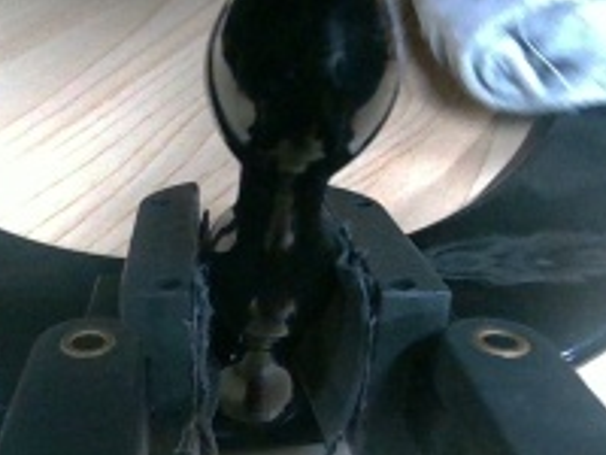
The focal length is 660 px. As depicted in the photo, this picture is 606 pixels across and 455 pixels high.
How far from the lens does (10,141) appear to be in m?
0.155

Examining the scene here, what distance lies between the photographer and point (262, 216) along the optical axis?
8.4cm

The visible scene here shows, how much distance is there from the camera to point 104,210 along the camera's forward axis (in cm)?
14.5

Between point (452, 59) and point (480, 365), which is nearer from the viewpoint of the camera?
point (480, 365)

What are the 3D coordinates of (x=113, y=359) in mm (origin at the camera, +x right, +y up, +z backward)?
(-21, -15, -70)

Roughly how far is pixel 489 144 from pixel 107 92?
99 millimetres

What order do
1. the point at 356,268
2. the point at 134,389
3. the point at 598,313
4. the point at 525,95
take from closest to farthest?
the point at 134,389 → the point at 356,268 → the point at 598,313 → the point at 525,95

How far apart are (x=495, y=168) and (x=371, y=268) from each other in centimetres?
9.3

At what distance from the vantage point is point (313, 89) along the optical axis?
69 mm

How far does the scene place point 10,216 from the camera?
0.141 metres

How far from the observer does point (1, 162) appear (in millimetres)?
150

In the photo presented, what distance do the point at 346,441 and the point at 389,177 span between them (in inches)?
3.33

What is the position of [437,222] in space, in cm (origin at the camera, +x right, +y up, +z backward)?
(2.6, 0.1, -13.5)

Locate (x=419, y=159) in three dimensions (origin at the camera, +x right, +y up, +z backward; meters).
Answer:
(0.028, 0.016, -0.167)

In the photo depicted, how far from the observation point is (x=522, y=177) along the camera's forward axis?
0.149 metres

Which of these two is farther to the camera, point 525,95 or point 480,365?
point 525,95

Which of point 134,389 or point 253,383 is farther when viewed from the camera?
point 253,383

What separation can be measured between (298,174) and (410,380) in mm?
30

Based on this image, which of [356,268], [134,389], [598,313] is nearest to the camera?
[134,389]

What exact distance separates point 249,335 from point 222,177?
6.9 centimetres

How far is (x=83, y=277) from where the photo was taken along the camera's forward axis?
0.111m

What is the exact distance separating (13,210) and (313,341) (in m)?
0.084

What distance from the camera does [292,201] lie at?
83 millimetres
